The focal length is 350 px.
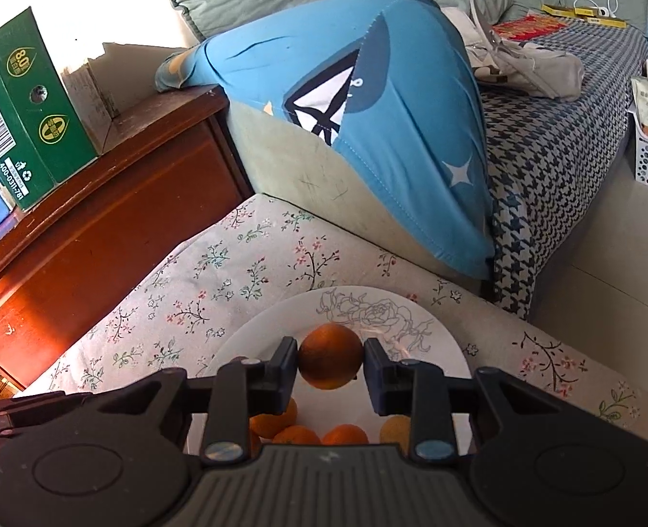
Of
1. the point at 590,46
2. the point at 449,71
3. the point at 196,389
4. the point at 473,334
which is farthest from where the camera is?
the point at 590,46

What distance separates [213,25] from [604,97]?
2.424 feet

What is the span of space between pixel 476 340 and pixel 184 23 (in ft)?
2.186

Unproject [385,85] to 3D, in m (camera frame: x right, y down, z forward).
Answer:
(0.038, -0.110, 0.201)

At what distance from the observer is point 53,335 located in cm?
36.2

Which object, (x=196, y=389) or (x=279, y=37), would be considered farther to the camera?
(x=279, y=37)

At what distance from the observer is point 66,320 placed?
1.215 ft

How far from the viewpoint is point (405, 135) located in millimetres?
215

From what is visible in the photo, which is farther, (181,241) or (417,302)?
(181,241)

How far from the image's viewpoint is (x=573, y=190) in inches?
16.41

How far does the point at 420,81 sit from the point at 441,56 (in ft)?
0.069

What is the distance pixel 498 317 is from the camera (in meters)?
0.236

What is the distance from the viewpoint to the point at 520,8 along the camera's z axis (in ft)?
2.968

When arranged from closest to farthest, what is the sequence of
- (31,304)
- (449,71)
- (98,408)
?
(98,408), (449,71), (31,304)

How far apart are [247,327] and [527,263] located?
271 mm

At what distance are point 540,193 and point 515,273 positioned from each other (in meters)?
0.114

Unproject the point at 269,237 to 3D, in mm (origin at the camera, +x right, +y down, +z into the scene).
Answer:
(-61, -29, 393)

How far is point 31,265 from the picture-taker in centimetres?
31.8

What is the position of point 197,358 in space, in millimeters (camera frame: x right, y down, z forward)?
(-115, 87, 305)

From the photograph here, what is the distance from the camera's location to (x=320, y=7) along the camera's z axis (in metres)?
0.211

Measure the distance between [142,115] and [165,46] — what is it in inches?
13.85

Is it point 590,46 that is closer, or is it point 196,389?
point 196,389

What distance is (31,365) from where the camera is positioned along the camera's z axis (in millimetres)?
348
